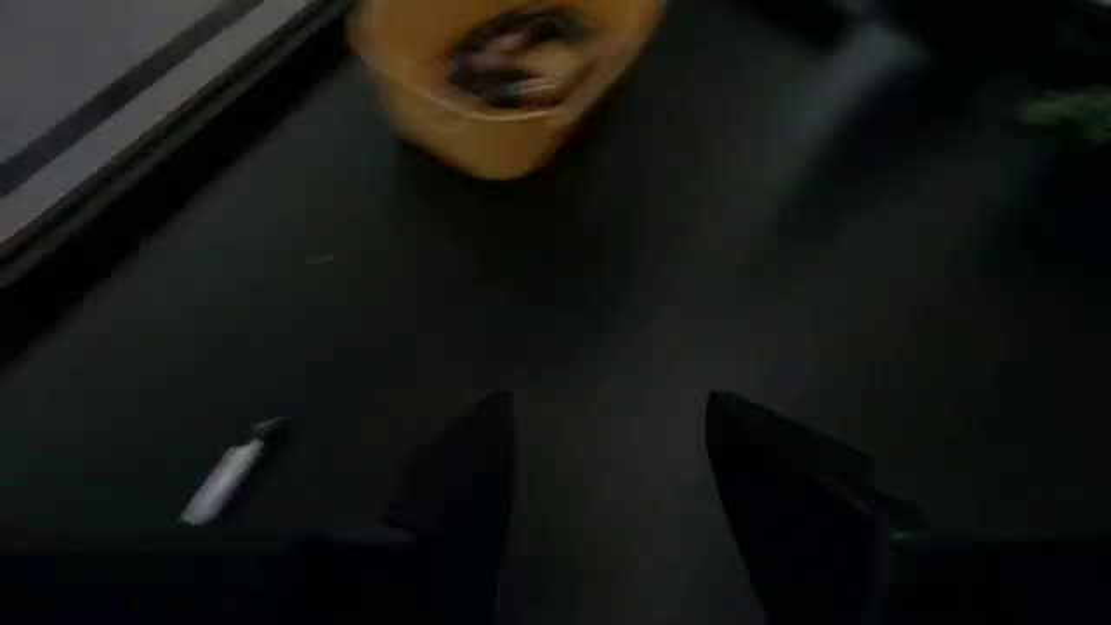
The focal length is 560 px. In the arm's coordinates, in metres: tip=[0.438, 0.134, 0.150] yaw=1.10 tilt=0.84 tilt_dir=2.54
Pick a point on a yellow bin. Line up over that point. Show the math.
Yellow bin: at (495, 144)
Where the gripper would land: (536, 518)
Offset right in the image ≈ -0.027 m
Offset up in the image ≈ 0.166 m
Image right, in the arm's axes = (cos(yaw), sin(yaw)) = (cos(1.10), sin(1.10)) = (0.454, 0.891)
Image up, in the arm's axes = (-sin(yaw), cos(yaw)) = (-0.891, 0.454)
Move = offset right * image right + offset up * image up = -0.027 * (0.454, 0.891) + 0.166 * (-0.891, 0.454) = (-0.160, 0.051) m
Target = tip + move = (0.438, 0.134) + (-0.160, 0.051) = (0.278, 0.185) m
Distance to move = sqrt((-0.160)^2 + 0.051^2) = 0.168 m
Lined up before the move (within 0.02 m)? 0.168 >= 0.02, so no
